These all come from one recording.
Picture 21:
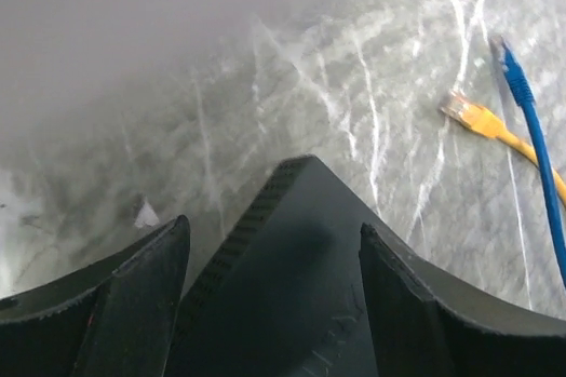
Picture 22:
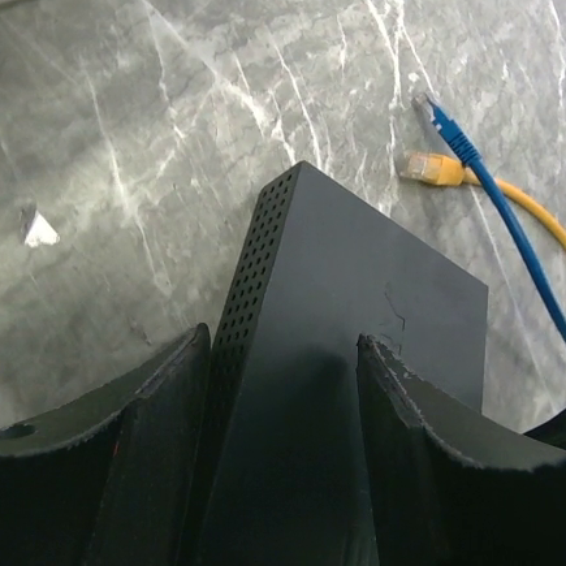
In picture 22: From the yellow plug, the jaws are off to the left as seen in the photo.
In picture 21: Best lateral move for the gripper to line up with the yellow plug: right.
